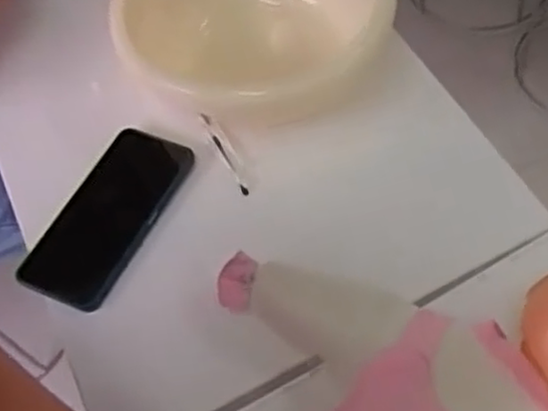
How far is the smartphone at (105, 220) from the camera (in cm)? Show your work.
Opposite edges: (159, 137), (51, 299)
Physical span parallel to the image plane: about 16.7 cm
Span in pixels = sqrt((159 - 51)^2 + (299 - 137)^2) = 195 px
Focal length: about 710 px
Depth = focal length * physical span / span in pixels = 710 * 16.7 / 195 = 60.8 cm
